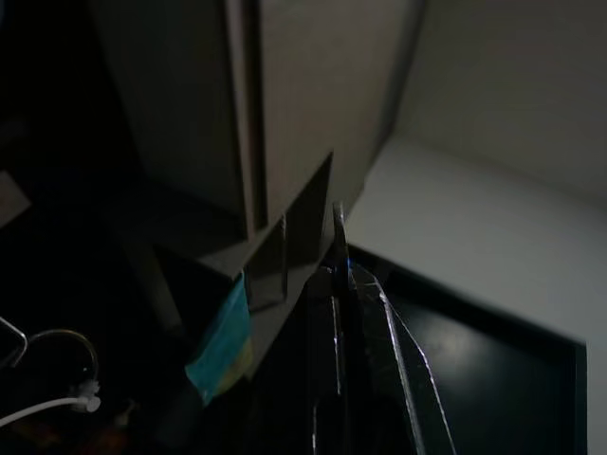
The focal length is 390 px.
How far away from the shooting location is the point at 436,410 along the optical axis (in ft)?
0.211

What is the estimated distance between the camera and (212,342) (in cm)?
77.1

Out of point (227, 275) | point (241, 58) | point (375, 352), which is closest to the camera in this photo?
point (375, 352)

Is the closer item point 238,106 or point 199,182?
point 238,106

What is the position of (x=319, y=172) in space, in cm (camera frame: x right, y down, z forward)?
(3.5, -13.9, 105.3)

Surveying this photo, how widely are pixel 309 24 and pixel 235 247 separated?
0.433m

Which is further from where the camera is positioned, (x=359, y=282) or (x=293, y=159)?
(x=293, y=159)

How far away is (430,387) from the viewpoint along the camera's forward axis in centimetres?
6.8

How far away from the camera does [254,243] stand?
2.604 feet

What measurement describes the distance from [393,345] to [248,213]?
2.238 feet

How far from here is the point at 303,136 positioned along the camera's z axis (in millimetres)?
774

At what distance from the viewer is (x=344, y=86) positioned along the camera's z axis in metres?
0.891

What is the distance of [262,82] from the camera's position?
1.825 ft

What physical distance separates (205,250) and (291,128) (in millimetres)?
300

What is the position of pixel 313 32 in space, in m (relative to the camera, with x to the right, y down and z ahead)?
(0.012, -0.320, 0.641)

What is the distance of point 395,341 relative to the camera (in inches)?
2.95

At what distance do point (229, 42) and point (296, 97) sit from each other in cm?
20.3

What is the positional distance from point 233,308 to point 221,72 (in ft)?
1.554

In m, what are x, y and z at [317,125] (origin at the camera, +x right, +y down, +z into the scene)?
(0.023, -0.210, 0.821)

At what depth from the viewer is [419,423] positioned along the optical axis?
61 millimetres

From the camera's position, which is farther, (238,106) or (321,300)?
(238,106)

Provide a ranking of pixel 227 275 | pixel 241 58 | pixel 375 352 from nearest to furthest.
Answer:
pixel 375 352 → pixel 241 58 → pixel 227 275

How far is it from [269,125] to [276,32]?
0.469 feet
